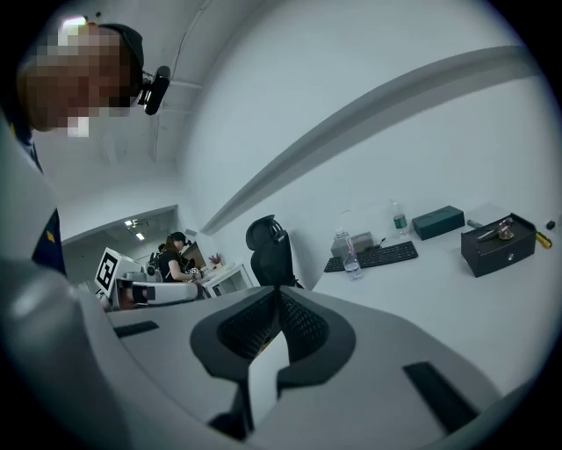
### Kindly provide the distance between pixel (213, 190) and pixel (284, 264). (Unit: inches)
~45.1 in

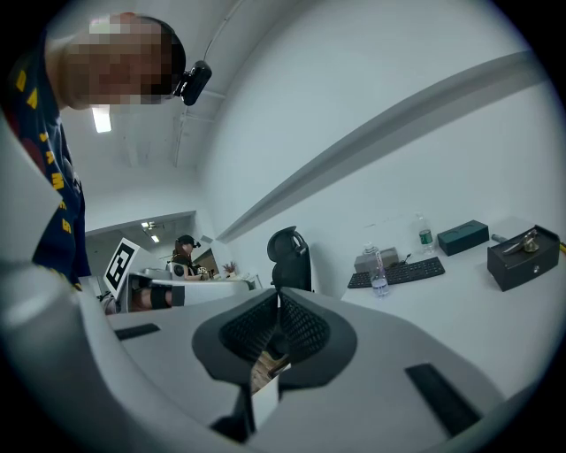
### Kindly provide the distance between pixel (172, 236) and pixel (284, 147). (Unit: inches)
~218.4 in

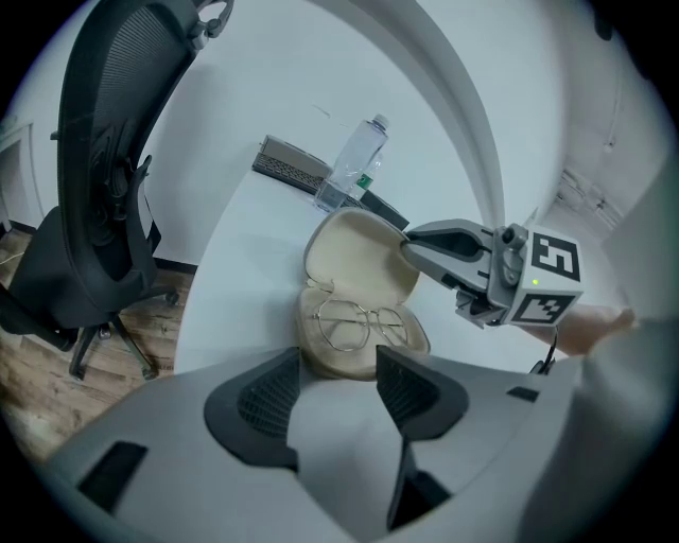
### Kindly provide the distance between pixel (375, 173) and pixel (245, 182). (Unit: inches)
~22.1 in

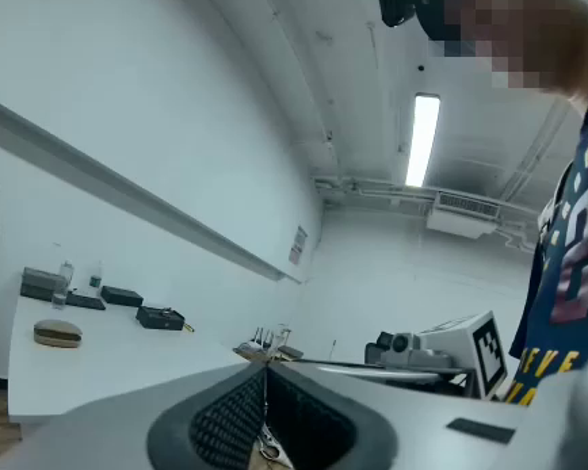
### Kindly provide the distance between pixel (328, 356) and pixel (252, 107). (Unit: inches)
~136.9 in

